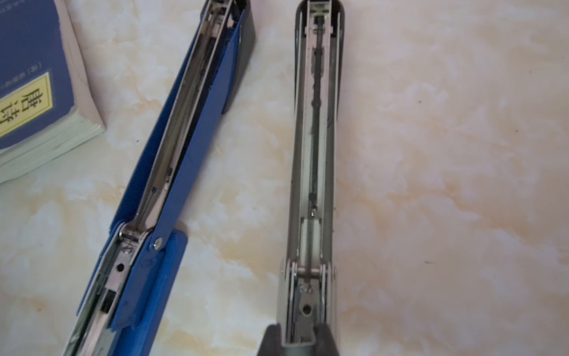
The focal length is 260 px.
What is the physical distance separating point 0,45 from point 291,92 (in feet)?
0.67

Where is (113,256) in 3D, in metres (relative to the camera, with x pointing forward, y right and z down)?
(0.135, -0.086, 0.037)

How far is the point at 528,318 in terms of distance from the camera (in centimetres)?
12.5

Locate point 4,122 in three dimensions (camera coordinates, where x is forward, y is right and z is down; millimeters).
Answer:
(170, -171, -31)

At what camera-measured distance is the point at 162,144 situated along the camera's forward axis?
14.4cm

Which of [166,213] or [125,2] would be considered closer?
[166,213]

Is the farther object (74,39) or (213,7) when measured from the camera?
(74,39)

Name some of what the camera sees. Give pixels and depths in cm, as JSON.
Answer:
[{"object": "grey stapler", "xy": [314, 158], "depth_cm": 13.4}, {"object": "blue stapler", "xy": [173, 149], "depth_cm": 14.7}]

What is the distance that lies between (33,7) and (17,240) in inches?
5.97

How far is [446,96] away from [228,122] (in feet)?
0.44

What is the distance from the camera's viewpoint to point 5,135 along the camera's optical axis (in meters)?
0.17

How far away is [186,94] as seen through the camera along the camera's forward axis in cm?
14.8

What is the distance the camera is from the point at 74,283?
6.33 inches

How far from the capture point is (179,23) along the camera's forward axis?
0.636 ft

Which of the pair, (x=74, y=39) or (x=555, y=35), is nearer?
(x=555, y=35)

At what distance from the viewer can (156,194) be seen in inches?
5.55

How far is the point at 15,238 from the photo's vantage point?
0.565 ft

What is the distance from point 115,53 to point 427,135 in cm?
21.7
